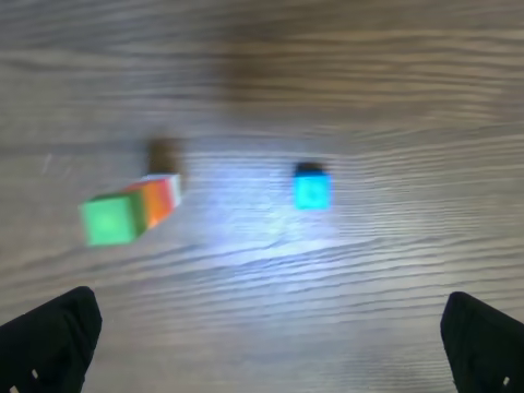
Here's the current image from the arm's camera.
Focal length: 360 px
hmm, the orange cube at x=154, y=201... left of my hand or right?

left

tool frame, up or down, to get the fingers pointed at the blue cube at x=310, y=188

down

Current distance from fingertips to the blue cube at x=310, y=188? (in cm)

17.7

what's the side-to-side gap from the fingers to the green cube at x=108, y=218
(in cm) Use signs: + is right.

-9.1

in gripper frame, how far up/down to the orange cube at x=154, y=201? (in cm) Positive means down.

3.9

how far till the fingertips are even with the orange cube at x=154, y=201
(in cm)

13.4

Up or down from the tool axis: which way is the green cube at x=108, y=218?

down

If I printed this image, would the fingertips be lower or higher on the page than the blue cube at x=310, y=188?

lower

